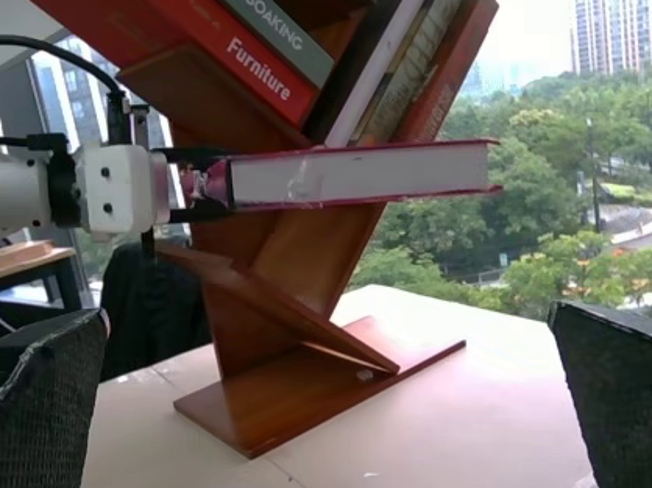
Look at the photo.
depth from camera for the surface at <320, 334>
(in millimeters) I'd estimate 621 mm.
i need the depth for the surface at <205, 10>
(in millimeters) That's 423 mm.
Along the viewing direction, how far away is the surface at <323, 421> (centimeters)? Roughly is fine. It's roughly 56 cm from the lens.
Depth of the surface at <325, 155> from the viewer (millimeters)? The camera is 347 mm from the surface at <325, 155>.
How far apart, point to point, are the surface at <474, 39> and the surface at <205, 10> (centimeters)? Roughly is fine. About 24 cm.
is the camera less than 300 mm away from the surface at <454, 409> no
